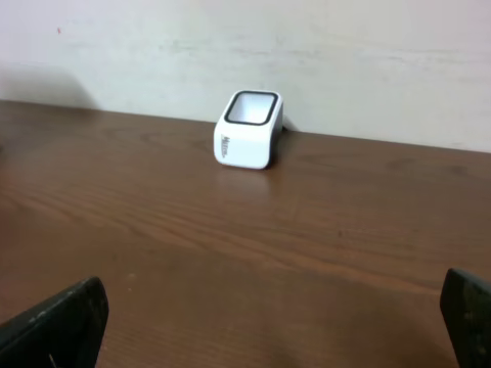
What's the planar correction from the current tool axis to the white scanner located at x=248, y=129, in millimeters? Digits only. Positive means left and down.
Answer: +32, +57
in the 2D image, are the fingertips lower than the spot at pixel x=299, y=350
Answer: no
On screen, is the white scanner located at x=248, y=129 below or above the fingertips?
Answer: above
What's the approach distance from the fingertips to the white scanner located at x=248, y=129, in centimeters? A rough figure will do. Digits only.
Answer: 39
